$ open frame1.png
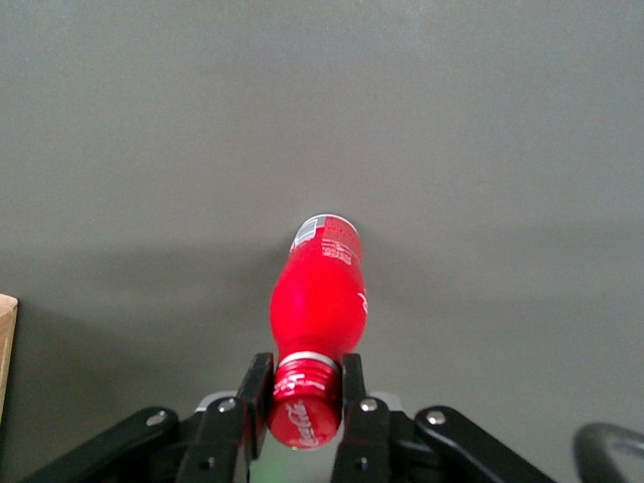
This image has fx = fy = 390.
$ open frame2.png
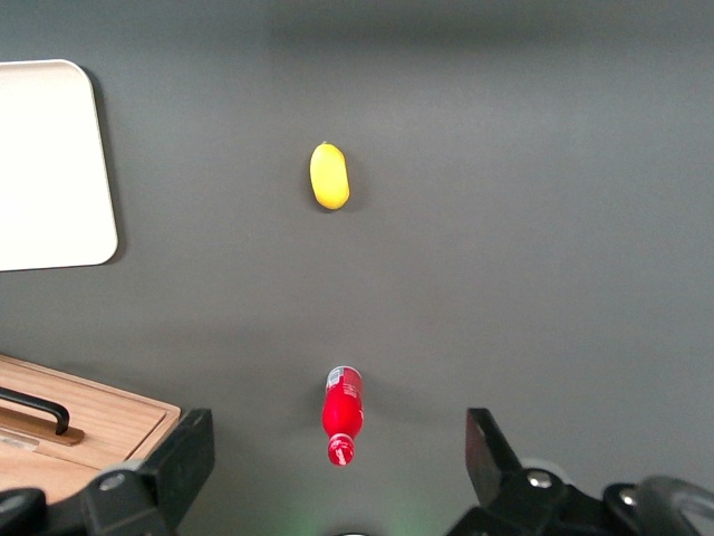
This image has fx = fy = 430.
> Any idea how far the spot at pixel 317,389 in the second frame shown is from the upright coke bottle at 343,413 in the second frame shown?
11.9 cm
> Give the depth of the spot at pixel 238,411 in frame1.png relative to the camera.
Maybe 11.0 cm.
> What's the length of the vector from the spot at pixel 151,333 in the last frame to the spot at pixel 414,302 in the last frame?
Around 38.2 cm, point to point.
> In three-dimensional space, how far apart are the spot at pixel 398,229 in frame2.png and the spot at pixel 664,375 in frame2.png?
I get 48.0 cm.
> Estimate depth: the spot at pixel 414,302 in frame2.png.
63.0 cm or so.
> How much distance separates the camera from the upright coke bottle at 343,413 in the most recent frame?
Estimated at 53.4 cm.
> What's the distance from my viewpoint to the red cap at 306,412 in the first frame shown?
Approximately 12.8 cm.
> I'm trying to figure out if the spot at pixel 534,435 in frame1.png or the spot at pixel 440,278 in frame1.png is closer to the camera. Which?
The spot at pixel 440,278 in frame1.png sits closer.
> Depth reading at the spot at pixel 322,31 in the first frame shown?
It's 26.5 cm away.
